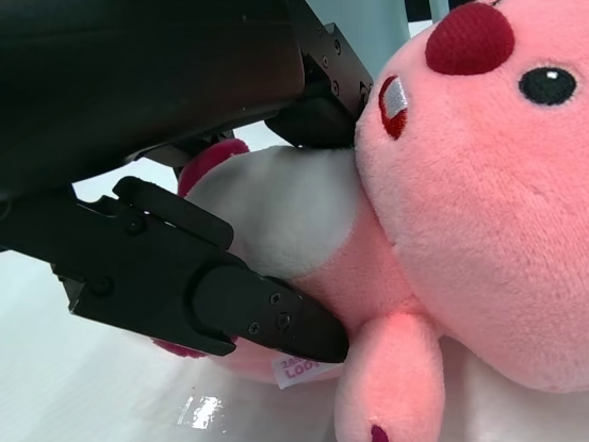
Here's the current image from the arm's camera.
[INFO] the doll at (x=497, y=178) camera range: 8 centimeters
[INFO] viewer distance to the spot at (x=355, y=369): 10 centimeters
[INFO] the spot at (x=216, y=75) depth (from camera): 7 centimeters
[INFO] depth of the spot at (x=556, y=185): 8 centimeters
